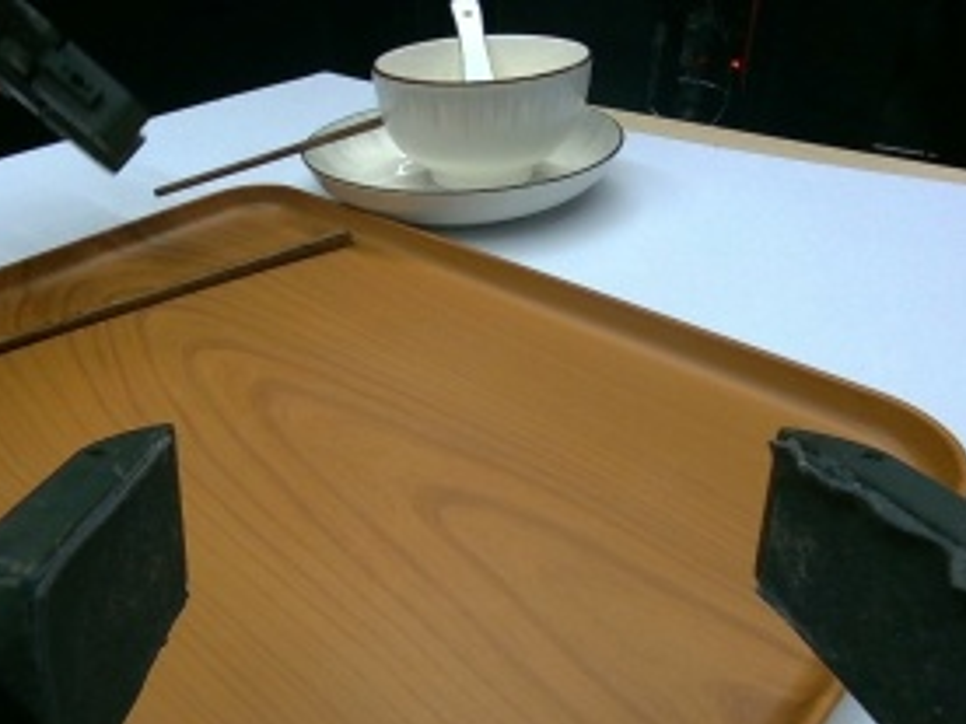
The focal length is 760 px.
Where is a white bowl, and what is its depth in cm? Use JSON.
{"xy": [474, 131], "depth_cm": 38.3}
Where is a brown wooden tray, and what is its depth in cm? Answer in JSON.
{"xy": [481, 655], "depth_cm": 18.2}
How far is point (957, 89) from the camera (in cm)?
124.0
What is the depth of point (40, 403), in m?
0.291
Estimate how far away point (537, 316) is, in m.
0.316
